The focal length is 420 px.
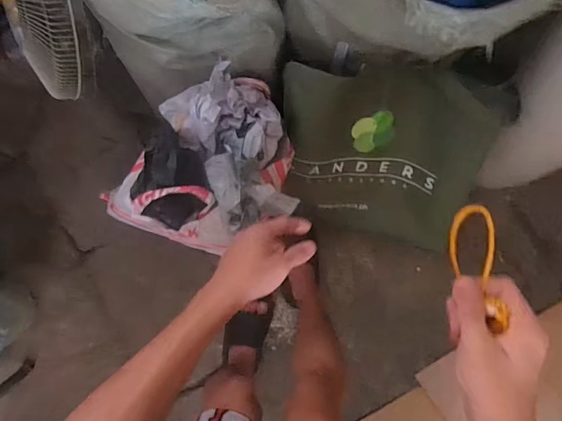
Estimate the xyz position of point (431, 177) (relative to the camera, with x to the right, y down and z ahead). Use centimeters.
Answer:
(30.5, -7.1, 89.4)

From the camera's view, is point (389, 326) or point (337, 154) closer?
point (337, 154)

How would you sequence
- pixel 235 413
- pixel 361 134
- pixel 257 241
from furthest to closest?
pixel 361 134 → pixel 235 413 → pixel 257 241

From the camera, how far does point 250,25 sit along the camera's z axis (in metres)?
0.66

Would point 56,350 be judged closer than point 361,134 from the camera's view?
No

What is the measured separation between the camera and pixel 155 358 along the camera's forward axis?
352 mm

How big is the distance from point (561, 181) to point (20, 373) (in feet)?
4.99

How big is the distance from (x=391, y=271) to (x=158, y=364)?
0.92 m

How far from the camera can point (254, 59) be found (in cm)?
74.3

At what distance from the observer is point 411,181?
0.93 metres

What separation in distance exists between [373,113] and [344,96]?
0.08 meters

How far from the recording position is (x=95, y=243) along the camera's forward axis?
3.712ft

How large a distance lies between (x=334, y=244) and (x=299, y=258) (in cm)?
71.8

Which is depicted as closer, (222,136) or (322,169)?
(222,136)

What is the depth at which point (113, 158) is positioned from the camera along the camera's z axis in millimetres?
1127

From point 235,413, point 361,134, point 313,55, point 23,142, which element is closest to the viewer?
point 235,413

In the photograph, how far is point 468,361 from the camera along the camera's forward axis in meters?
0.34

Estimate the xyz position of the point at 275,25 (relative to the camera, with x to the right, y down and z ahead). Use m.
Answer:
(-0.009, -0.310, 0.681)

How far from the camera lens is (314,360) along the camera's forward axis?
0.77 meters

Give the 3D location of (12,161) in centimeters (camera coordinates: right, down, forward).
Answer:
(-75.1, -13.7, 107.7)

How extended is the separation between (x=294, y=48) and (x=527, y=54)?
1.184 ft

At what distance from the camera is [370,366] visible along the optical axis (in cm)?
120.0

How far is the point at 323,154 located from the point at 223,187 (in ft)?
0.85
